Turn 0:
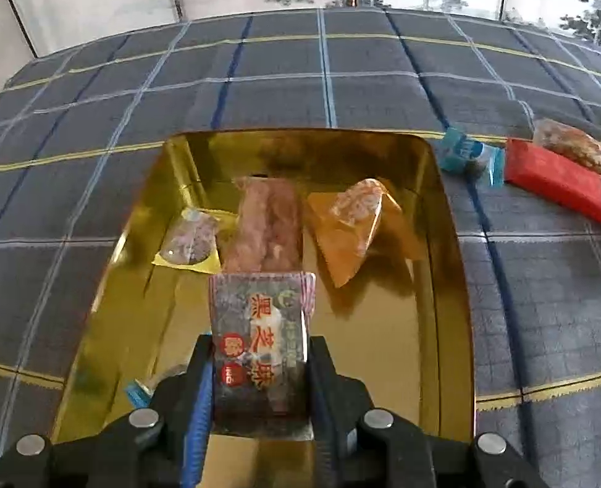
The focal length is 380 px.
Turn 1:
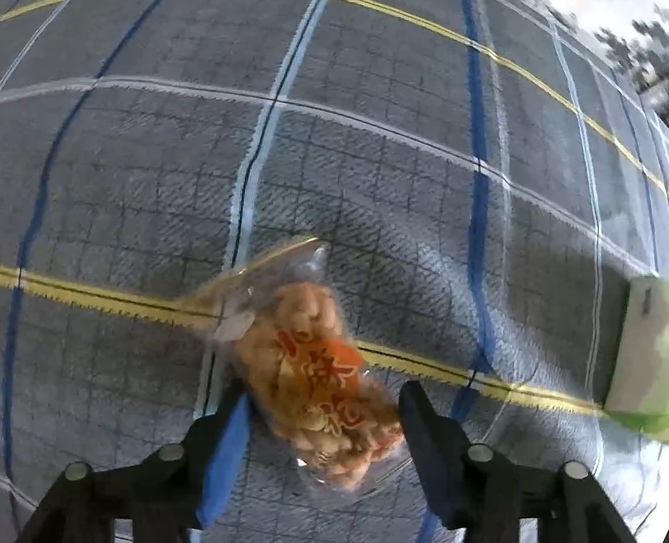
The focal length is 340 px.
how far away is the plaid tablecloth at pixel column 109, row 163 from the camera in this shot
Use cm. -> 12.2 centimeters
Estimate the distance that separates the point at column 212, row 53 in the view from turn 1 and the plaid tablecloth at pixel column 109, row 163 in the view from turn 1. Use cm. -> 7.7 centimeters
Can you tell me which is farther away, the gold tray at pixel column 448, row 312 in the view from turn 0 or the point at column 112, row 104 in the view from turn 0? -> the point at column 112, row 104 in the view from turn 0
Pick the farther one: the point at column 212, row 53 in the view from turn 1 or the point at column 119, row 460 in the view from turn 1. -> the point at column 212, row 53 in the view from turn 1
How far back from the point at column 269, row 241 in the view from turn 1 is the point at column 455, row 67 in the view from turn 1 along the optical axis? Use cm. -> 4.1 centimeters
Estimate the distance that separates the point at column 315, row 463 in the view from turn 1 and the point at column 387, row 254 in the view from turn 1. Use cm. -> 8.4 centimeters
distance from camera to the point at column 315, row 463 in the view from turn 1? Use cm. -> 10.6 centimeters
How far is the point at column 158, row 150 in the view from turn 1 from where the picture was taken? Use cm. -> 12.8 centimeters
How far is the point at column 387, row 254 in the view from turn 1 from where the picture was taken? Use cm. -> 13.4 centimeters
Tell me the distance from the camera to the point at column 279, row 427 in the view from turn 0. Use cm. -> 10.3 centimeters
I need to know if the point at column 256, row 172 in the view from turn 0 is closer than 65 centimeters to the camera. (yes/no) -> yes
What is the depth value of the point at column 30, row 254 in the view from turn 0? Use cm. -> 24.8 centimeters
